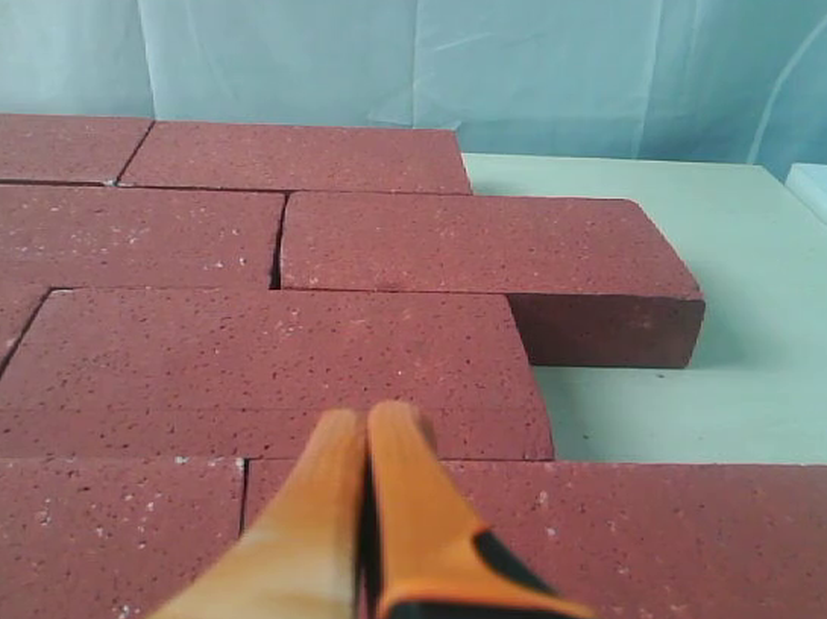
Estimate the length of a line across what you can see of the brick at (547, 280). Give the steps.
Real size ≈ 23.1 cm
Opposite edges: (282, 275), (696, 284)
Size in pixels = √((696 − 282)² + (284 − 275)²) = 414 px
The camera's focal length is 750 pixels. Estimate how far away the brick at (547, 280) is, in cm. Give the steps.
Depth = focal length × real size ÷ size in pixels = 750 × 23.1 ÷ 414 = 41.8 cm
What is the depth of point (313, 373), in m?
0.342
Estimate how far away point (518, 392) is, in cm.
33.7
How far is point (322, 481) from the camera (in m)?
0.090
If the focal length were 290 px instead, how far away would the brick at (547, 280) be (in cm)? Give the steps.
Depth = focal length × real size ÷ size in pixels = 290 × 23.1 ÷ 414 = 16.2 cm
